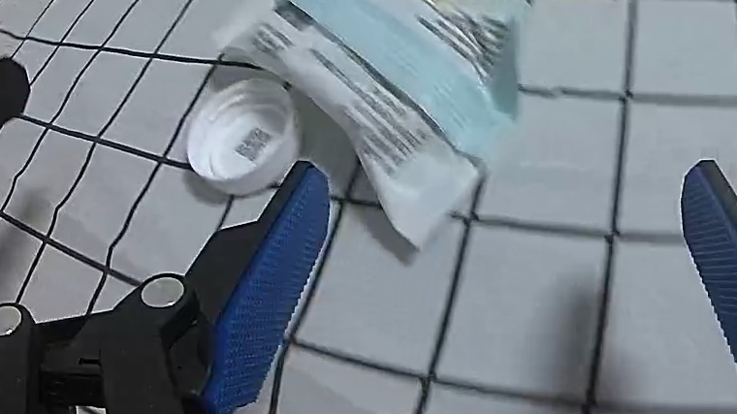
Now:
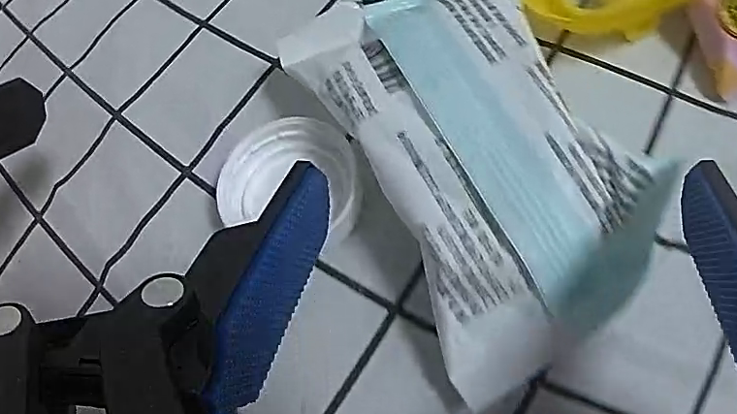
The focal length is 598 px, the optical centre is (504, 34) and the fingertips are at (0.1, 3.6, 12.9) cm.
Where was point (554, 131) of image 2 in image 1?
[423, 14]
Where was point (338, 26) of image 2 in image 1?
[256, 7]
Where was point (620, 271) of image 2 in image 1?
[502, 101]
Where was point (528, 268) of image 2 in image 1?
[428, 114]
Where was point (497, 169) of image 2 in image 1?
[389, 51]
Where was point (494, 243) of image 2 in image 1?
[398, 104]
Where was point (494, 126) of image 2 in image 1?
[379, 24]
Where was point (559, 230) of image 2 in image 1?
[443, 79]
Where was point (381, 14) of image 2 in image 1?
out of view
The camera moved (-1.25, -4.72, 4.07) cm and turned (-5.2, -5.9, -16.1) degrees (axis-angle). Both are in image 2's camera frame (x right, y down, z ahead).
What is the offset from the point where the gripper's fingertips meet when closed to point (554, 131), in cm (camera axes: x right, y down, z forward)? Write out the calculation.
Same point in image 1: (423, 14)
Lens distortion: small
With the camera's turn undone = (423, 14) rotated by (5.2, 5.9, 16.1) degrees = (500, -53)
Parallax in y = -53 - 131 = -184 px
Pixels from centre = -53 - 34 = -87 px
Depth = (focal length * move down - pixels from centre * move ahead) / parallax = (598 * (-4.72) - (-87) * 4.07) / (-184) = (-2822.56 - (-354.09)) / (-184) = -2468.47 / (-184) = 13.4 cm
Right of the camera = (x - centre x) * depth / focal length = (554 - 504) * 13.4 / 598 = 1.1 cm
Down from the camera = (y - centre y) * depth / focal length = (131 - 34) * 13.4 / 598 = 2.2 cm
From the fingertips = (right, down, depth) - fingertips = (1.1, 2.2, 13.4) - (0.1, 3.6, 12.9) = (1.0, -1.4, 0.5) cm
Would closing now pinch that exact spot? maybe
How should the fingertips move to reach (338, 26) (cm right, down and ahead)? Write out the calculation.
Same point in image 1: (256, 7)
Lens distortion: large, but it has little effect on this depth
With the camera's turn undone = (256, 7) rotated by (5.2, 5.9, 16.1) degrees = (346, -103)
Parallax in y = -103 - 26 = -129 px
Pixels from centre = -103 - 34 = -137 px
Depth = (focal length * move down - pixels from centre * move ahead) / parallax = (598 * (-4.72) - (-137) * 4.07) / (-129) = (-2822.56 - (-557.59)) / (-129) = -2264.97 / (-129) = 17.6 cm
Right of the camera = (x - centre x) * depth / focal length = (338 - 504) * 17.6 / 598 = -4.9 cm
Down from the camera = (y - centre y) * depth / focal length = (26 - 34) * 17.6 / 598 = -0.2 cm
From the fingertips = (right, down, depth) - fingertips = (-4.9, -0.2, 17.6) - (0.1, 3.6, 12.9) = (-5.0, -3.8, 4.7) cm
Would closing now pinch that exact spot? no
